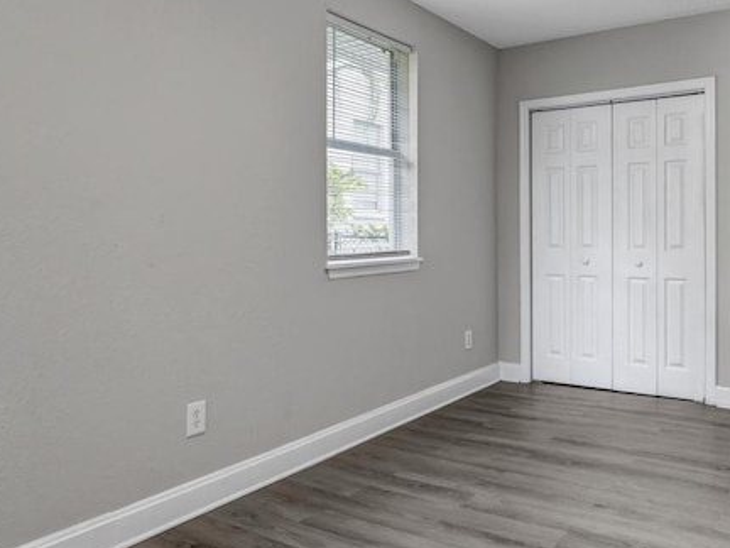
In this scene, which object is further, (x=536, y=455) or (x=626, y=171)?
(x=626, y=171)

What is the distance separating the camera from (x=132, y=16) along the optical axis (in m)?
2.35

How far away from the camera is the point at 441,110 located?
4.06 m

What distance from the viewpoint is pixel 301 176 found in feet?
10.1

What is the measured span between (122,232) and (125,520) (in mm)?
1012

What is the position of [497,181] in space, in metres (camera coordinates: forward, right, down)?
(4.71, 0.99, -0.69)

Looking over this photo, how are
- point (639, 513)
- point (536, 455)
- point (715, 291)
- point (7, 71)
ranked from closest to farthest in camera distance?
point (7, 71)
point (639, 513)
point (536, 455)
point (715, 291)

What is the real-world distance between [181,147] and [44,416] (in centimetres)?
105

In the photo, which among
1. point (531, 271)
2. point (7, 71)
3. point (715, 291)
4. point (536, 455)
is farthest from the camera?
point (531, 271)

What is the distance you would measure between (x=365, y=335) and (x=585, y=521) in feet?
4.89

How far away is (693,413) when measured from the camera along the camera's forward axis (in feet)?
12.4

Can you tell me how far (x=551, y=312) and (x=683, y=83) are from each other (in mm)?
1781

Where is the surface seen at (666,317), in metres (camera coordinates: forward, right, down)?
(4.10, 1.98, 0.28)

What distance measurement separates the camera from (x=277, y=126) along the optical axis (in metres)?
2.94

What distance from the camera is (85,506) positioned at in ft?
7.51

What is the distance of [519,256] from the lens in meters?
4.66

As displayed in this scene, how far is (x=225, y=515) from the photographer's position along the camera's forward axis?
8.64 feet

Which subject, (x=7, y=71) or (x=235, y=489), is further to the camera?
(x=235, y=489)

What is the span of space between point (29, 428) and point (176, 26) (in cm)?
151

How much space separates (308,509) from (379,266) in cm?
137

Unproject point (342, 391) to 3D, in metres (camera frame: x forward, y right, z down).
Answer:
(3.36, -0.11, 0.60)

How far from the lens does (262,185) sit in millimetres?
2873

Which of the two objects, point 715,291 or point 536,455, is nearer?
point 536,455
